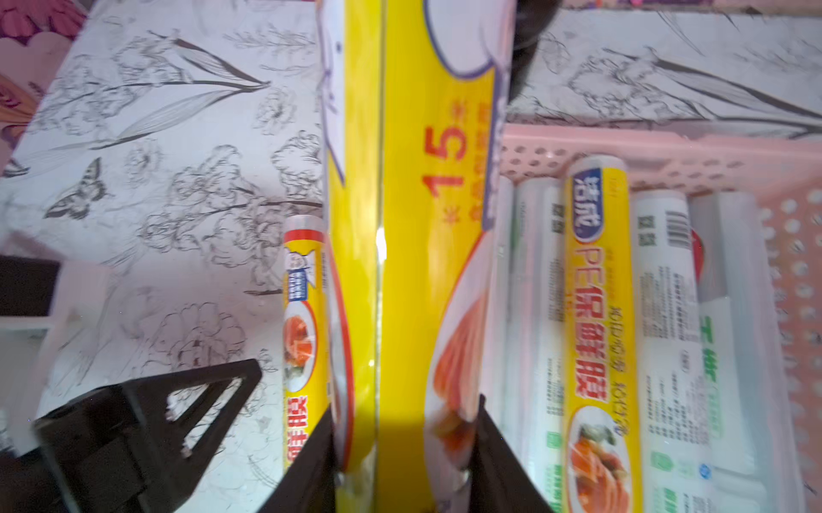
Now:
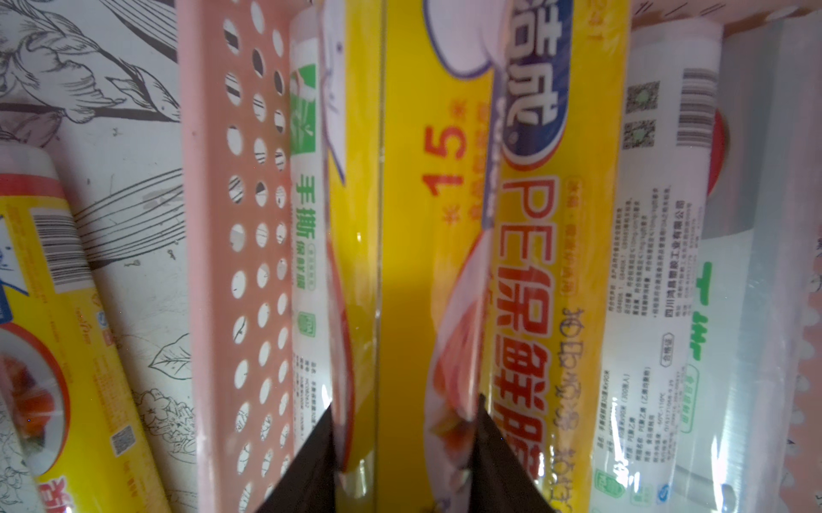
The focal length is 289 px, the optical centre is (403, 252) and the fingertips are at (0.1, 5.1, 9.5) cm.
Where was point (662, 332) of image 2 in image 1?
[679, 349]
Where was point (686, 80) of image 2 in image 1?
[668, 215]
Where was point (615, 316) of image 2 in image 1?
[648, 339]
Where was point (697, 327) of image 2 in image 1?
[709, 358]
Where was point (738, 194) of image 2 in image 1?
[715, 279]
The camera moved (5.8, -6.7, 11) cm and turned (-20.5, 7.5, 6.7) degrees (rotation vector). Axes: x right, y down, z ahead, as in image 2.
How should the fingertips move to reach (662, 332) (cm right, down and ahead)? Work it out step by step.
Match in image 1: (679, 349)
Lens distortion: small
Without the rotation = (679, 349) rotated by (20.5, -7.5, -6.7) degrees = (610, 212)
Shift in y = 212 - 332 = -120 px
Pixels from centre = 212 - 252 = -40 px
Depth = (focal length * move down - pixels from centre * move ahead) / shift = (289 * (-6.7) - (-40) * 11) / (-120) = (-1936.3 - (-440)) / (-120) = -1496.3 / (-120) = 12.5 cm
Right of the camera ≈ 11.2 cm
Down from the camera ≈ 3.3 cm
Offset = (right, down, depth) - fingertips = (11.2, 3.3, 12.5) - (0.1, 5.1, 9.5) = (11.1, -1.8, 3.0) cm
Would the fingertips close on that exact spot? no
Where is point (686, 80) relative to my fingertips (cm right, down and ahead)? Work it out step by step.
Match in image 1: (668, 215)
Lens distortion: small
Without the rotation = (668, 215) rotated by (20.5, -7.5, -6.7) degrees = (622, 79)
Shift in x = 622 - 686 = -64 px
Pixels from centre = 622 - 403 = 219 px
Depth = (focal length * move right - pixels from centre * move ahead) / shift = (289 * 5.8 - 219 * 11) / (-64) = (1676.2 - 2409) / (-64) = -732.8 / (-64) = 11.4 cm
Right of the camera ≈ 11.2 cm
Down from the camera ≈ -6.4 cm
Offset = (right, down, depth) - fingertips = (11.2, -6.4, 11.4) - (0.1, 5.1, 9.5) = (11.1, -11.5, 1.9) cm
Would the fingertips close on that exact spot? no
